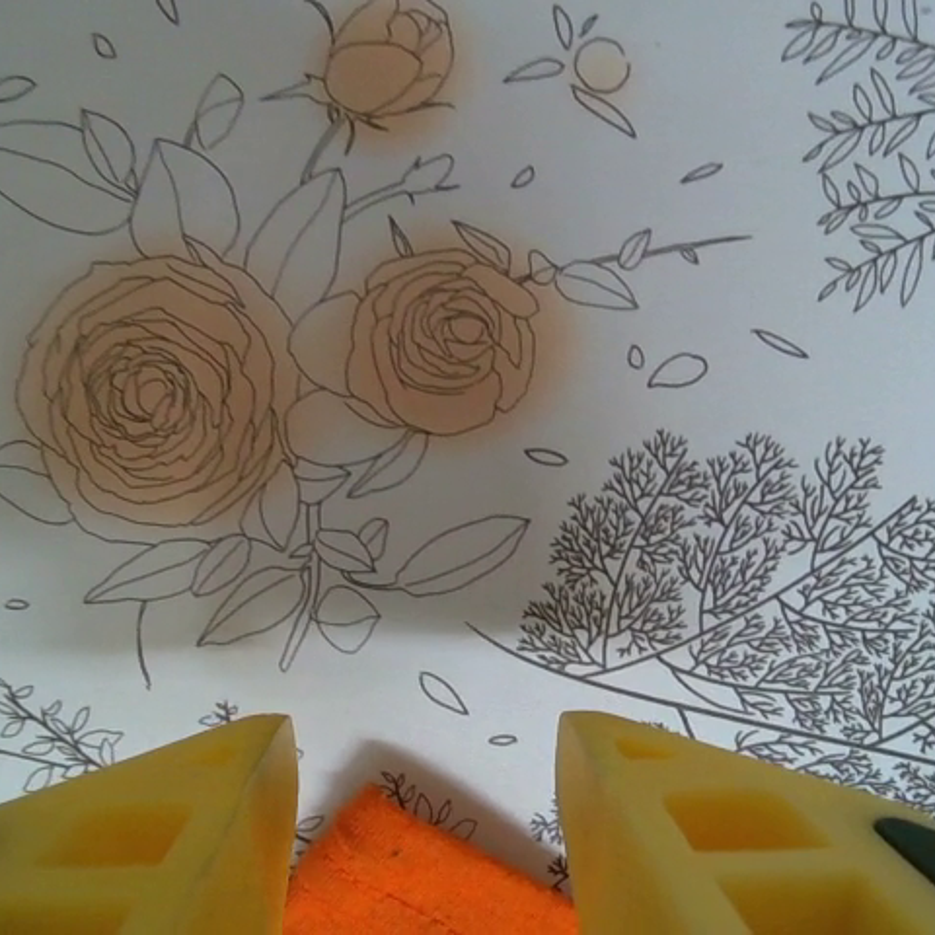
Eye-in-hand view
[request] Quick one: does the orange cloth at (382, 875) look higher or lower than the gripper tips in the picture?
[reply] Lower
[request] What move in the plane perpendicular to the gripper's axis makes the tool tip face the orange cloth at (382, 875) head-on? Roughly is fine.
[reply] Left: 6 mm / down: 29 mm
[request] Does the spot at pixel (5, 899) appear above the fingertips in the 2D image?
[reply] No
